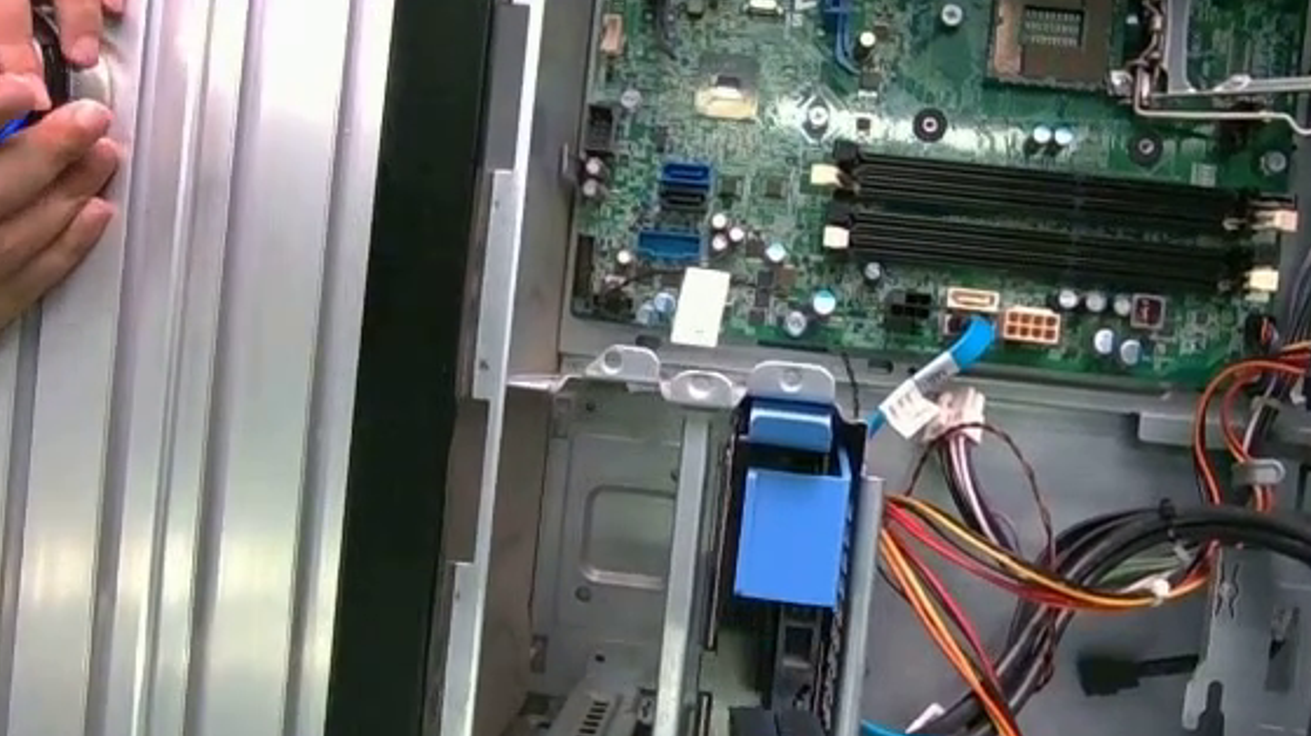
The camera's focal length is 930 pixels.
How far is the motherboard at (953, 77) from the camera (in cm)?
32.1
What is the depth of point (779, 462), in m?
0.19
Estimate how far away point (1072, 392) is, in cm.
33.8
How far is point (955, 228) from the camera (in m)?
0.32
